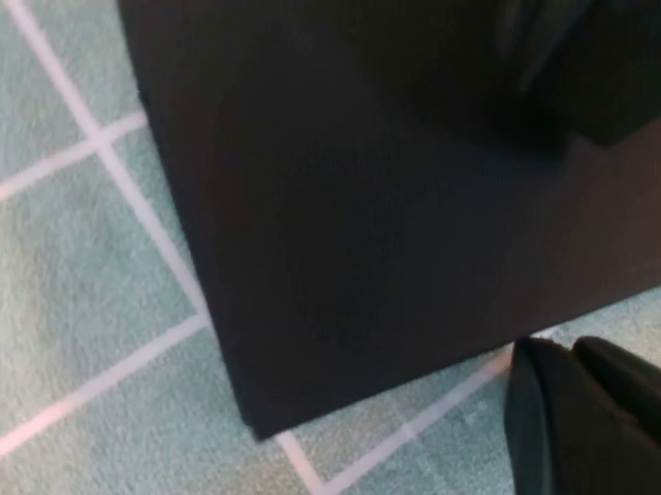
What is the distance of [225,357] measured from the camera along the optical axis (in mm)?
117

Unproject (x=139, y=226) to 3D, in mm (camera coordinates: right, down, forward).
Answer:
(-36, -7, 120)

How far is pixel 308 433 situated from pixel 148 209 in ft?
0.172

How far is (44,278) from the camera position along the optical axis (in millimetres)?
115

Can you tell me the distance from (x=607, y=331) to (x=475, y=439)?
3.7cm

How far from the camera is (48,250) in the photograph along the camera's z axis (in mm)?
116

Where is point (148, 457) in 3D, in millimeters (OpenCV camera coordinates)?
(-32, 35, 112)

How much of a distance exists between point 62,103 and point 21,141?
1.1 cm

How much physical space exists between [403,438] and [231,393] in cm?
3.4

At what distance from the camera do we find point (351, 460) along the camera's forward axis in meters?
0.118

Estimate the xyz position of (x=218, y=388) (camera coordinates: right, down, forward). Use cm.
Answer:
(-2.0, 2.3, 11.6)

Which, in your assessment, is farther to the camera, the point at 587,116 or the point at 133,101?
the point at 133,101

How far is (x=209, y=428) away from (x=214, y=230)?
3.7cm

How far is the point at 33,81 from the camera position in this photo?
12.2 centimetres

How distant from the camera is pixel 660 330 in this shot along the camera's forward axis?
13.4 centimetres

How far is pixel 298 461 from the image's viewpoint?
0.116 metres

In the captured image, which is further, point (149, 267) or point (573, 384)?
point (149, 267)

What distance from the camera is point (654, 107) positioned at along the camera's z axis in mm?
90

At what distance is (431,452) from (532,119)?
6.7 centimetres

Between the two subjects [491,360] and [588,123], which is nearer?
[588,123]

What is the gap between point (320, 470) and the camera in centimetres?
11.7
